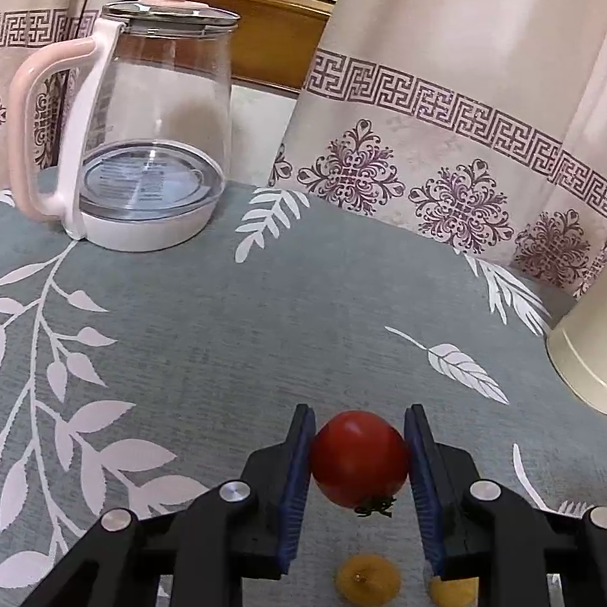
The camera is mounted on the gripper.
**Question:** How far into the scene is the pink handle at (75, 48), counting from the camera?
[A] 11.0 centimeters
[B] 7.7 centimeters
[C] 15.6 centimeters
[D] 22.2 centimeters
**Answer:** C

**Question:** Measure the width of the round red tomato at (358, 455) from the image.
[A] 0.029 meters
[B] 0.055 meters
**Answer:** A

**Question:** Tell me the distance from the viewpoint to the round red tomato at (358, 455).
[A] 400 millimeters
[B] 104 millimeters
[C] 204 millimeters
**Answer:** B

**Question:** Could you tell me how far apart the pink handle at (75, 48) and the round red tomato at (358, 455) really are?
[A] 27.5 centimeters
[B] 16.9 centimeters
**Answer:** A

